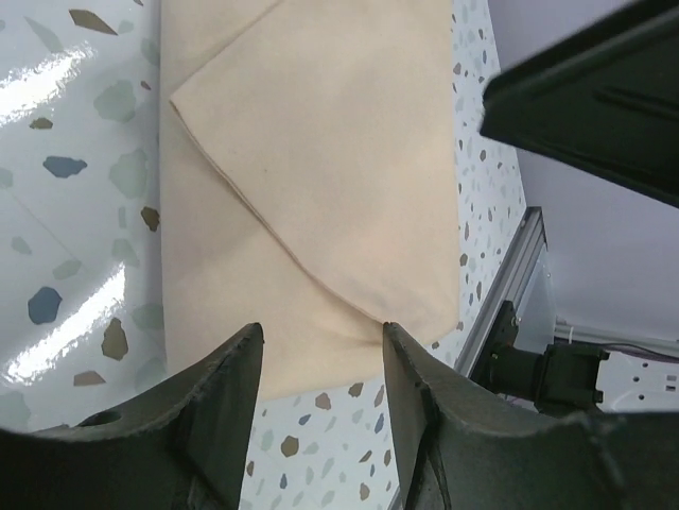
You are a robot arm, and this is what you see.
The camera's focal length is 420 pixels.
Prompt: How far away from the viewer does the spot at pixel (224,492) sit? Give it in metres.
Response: 0.094 metres

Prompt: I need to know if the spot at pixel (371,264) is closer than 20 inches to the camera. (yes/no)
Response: Yes

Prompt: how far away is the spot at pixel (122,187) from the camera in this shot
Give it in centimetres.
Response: 19.5 centimetres

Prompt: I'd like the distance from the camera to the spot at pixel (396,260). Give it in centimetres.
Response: 30.0 centimetres

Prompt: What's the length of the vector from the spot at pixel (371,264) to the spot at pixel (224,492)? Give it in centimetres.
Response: 19.4 centimetres

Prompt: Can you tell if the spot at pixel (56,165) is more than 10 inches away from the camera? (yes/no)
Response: No

